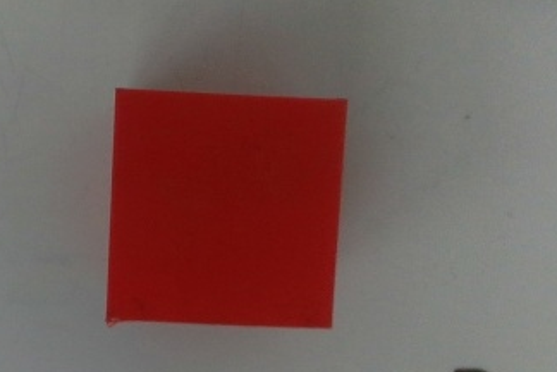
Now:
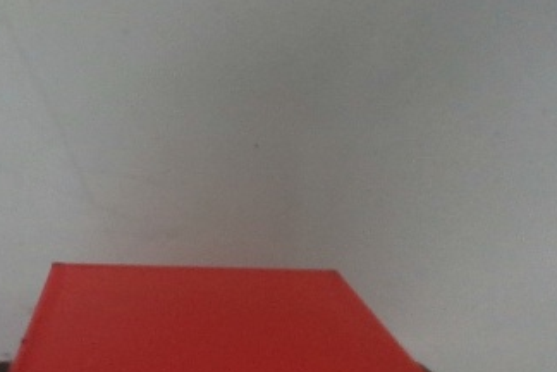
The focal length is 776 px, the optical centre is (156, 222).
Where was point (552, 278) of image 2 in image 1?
out of view
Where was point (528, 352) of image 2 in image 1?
out of view
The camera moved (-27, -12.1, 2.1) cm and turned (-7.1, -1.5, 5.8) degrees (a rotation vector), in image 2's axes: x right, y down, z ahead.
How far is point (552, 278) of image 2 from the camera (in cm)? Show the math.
Match in image 1: out of view, so can't triangulate
Depth: about 16.6 cm
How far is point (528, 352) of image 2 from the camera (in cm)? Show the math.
Match in image 1: out of view, so can't triangulate
Depth: about 17.0 cm
